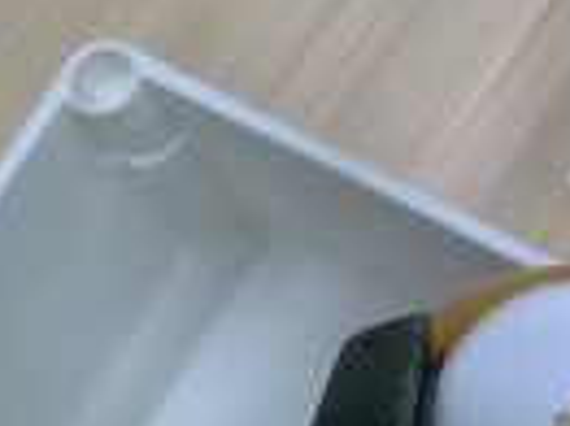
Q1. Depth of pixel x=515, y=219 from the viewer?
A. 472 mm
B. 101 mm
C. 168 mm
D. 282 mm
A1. D

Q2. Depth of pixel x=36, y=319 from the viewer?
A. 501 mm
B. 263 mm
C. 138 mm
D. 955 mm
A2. B

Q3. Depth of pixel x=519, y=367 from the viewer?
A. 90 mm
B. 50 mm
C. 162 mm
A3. A

